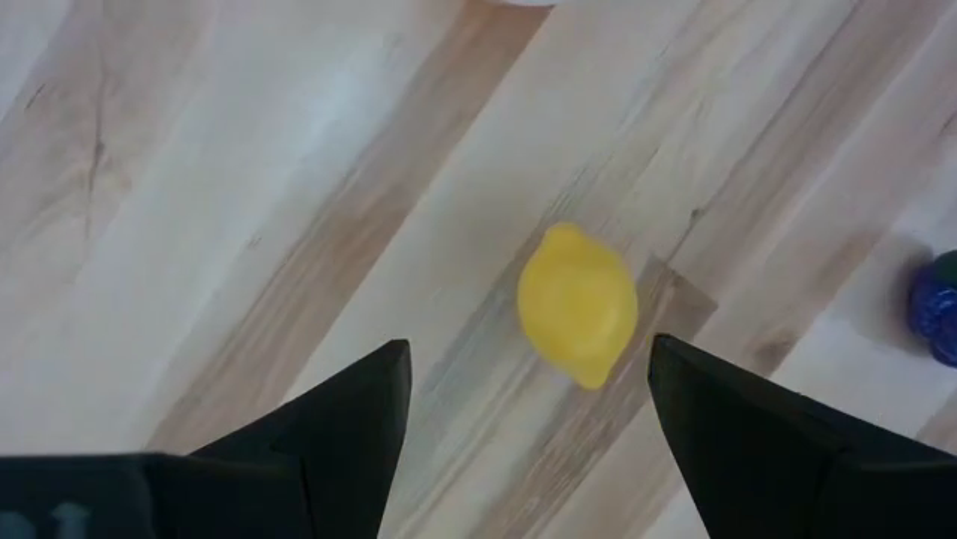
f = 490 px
Is the yellow lemon left or right of the robot hand?
Answer: right
Given the gripper's current pointing direction, how far ahead of the fingertips is the yellow lemon, in centimetres? Just the number.
Answer: 5.3
